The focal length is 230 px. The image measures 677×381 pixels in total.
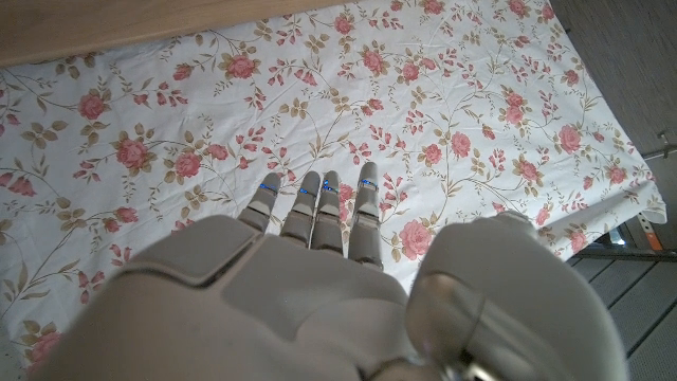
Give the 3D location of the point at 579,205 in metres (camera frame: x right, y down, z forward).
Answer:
(0.699, 0.019, 0.695)

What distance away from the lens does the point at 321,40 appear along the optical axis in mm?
612

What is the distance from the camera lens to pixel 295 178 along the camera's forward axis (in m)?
0.545

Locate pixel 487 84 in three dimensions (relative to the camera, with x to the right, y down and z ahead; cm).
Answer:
(42.9, -31.5, 69.9)

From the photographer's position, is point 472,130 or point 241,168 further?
point 472,130

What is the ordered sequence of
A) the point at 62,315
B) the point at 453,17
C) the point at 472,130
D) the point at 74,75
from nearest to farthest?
the point at 62,315, the point at 74,75, the point at 472,130, the point at 453,17

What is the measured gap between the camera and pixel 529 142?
0.688 m

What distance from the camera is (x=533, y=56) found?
76.5 cm

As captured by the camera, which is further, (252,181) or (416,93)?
(416,93)

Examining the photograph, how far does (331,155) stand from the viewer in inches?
22.43

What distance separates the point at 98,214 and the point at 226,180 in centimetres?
23.9

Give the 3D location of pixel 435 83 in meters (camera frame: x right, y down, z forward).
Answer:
(0.261, -0.301, 0.662)

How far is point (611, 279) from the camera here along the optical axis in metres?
1.525

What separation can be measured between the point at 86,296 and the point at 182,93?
0.412 m

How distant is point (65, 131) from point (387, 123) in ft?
2.249

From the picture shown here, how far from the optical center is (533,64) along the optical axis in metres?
0.757

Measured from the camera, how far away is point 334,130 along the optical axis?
581 mm

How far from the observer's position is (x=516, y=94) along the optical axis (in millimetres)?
714

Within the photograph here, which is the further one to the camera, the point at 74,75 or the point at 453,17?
the point at 453,17

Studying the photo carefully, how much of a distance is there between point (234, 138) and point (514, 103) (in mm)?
792

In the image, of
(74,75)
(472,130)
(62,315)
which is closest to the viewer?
(62,315)

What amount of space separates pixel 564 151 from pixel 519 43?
0.351 m

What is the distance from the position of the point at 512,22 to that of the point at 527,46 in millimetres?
88
